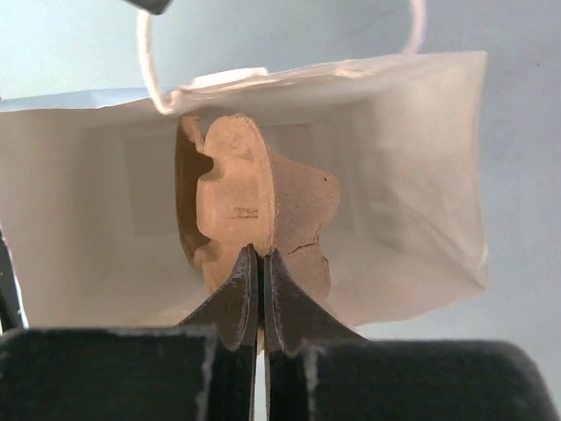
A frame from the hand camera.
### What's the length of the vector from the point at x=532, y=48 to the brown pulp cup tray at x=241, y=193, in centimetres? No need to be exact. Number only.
51

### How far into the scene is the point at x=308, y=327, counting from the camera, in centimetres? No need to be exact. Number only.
7

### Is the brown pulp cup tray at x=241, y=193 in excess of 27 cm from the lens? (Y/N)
N.

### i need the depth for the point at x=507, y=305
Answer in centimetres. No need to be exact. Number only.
52

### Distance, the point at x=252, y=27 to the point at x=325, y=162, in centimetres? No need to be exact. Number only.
18

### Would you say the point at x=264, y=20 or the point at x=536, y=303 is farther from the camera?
point at x=536, y=303

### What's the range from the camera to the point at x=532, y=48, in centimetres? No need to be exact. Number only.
48

